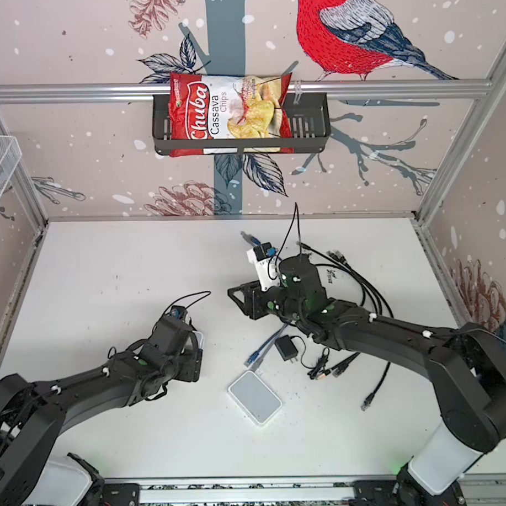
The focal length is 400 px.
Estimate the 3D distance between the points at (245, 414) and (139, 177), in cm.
71.4
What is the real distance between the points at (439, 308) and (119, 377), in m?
0.847
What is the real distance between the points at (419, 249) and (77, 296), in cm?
98.4
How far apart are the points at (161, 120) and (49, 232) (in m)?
0.525
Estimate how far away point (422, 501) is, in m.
0.649
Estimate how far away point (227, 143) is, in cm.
91.6
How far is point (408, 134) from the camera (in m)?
1.094
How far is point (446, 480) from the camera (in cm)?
59.1
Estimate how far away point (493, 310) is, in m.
0.976
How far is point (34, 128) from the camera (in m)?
1.047
